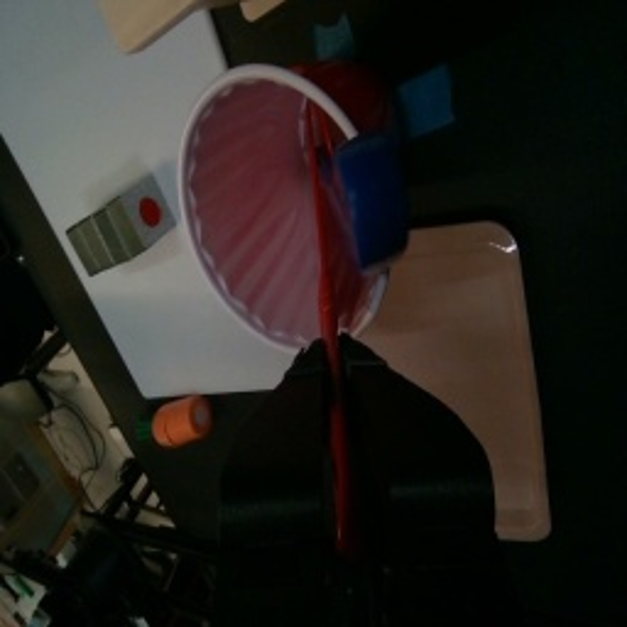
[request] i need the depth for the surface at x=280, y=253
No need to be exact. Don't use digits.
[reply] twenty-three centimetres
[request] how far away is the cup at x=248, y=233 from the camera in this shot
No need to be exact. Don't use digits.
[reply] twenty-two centimetres
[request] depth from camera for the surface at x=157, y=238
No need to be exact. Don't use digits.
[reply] thirty-three centimetres
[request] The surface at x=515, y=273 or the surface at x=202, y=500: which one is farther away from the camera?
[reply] the surface at x=202, y=500
